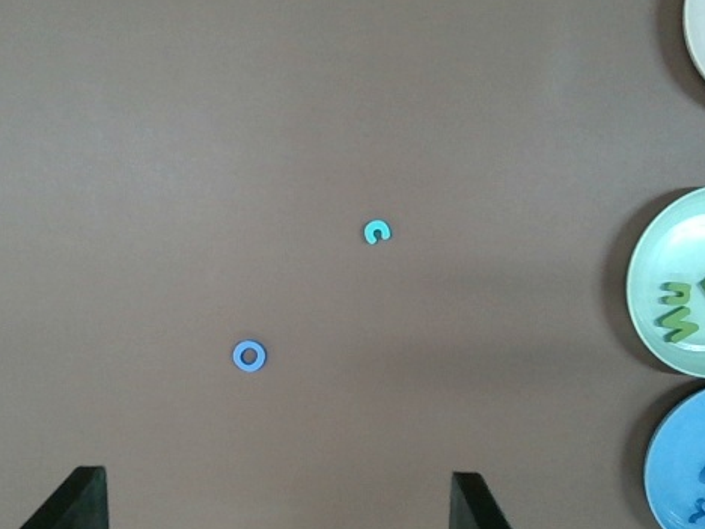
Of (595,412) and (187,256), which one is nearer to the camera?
(187,256)

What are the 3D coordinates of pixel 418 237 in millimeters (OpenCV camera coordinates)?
(66, -28, 608)

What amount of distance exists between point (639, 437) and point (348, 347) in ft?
1.09

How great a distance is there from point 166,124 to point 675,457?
63.7 cm

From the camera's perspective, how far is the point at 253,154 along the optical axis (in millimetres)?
588

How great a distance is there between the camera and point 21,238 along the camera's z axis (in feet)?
1.90

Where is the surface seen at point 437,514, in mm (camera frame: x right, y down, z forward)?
(93, 274, 637)

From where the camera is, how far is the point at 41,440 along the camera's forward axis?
0.60 meters

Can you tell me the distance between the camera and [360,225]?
0.60 m

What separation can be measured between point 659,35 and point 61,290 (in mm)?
661

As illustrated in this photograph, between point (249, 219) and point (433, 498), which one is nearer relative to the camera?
point (249, 219)

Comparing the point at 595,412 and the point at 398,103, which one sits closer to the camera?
the point at 398,103

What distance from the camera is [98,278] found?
1.927ft

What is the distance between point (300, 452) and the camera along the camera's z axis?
0.62 metres

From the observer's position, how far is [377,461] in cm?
62.7

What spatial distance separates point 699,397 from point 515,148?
0.32 metres

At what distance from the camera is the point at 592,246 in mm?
623

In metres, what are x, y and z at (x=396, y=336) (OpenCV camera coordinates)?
(0.046, 0.076, 0.616)

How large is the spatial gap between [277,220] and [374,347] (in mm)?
166

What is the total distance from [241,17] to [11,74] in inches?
9.34

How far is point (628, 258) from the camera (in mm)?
626
